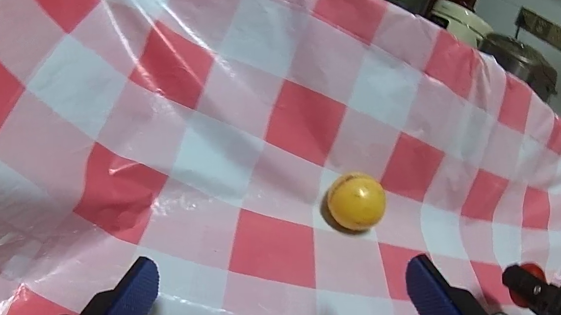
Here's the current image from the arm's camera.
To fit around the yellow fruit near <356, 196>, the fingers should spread 4.5 cm.
